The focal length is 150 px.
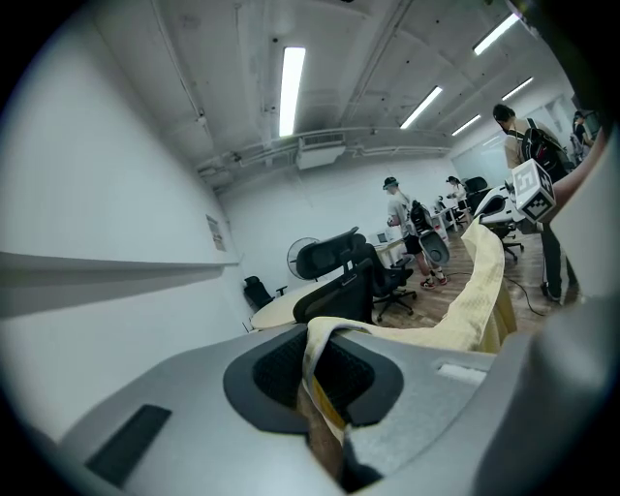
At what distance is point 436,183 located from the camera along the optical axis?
4.253 m

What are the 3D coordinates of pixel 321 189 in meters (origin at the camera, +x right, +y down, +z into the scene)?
(0.270, -1.352, 3.227)

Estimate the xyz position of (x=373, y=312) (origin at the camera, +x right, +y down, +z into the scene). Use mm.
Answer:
(930, 941, 1924)

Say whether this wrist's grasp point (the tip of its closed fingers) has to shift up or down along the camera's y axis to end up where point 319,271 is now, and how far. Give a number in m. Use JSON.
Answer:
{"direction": "down", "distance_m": 0.048}

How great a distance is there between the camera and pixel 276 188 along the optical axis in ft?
9.873

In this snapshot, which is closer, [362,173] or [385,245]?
[385,245]

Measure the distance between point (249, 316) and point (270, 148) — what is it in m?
3.013

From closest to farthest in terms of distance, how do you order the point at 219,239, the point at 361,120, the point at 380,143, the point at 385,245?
the point at 219,239 < the point at 385,245 < the point at 361,120 < the point at 380,143

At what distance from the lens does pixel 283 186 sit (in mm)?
3043

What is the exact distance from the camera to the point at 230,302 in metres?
1.847

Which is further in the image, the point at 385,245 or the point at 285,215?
the point at 285,215

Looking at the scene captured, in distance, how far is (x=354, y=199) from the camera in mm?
3378

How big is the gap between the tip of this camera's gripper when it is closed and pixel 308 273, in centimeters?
49.2

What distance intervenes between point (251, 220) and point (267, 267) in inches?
40.48

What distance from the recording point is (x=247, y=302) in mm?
2339

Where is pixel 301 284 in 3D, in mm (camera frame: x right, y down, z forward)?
(-158, 750, 2937)

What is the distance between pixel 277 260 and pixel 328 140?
256.1cm

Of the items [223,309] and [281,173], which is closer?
[223,309]

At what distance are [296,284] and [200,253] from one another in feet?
6.372

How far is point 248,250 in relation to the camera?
277.7cm

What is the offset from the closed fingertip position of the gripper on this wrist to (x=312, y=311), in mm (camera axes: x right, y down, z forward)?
(4, 208, 460)

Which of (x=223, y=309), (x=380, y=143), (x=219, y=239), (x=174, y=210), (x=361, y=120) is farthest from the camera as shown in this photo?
(x=380, y=143)

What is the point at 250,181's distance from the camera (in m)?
2.893

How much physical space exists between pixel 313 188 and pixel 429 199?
13.478 feet

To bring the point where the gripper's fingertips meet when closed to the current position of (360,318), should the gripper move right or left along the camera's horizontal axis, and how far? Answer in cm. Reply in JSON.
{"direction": "right", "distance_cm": 28.8}

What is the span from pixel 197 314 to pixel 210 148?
2.199m

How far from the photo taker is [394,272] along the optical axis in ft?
5.627
